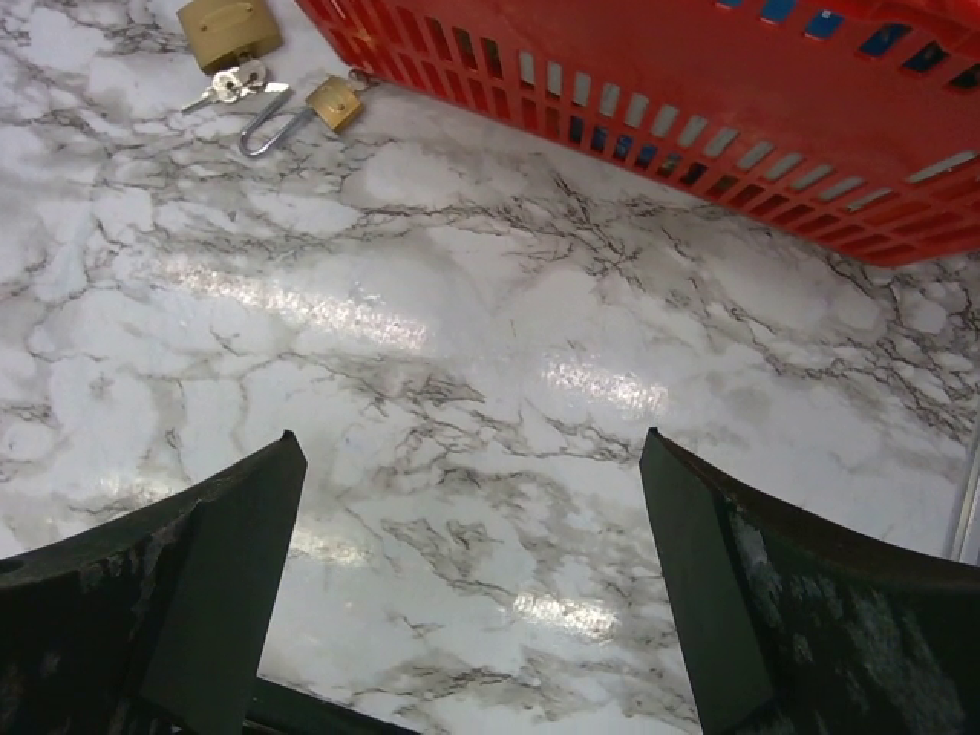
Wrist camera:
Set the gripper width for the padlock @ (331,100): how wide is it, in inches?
around 1.2in
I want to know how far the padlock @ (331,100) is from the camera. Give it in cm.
around 38.7cm
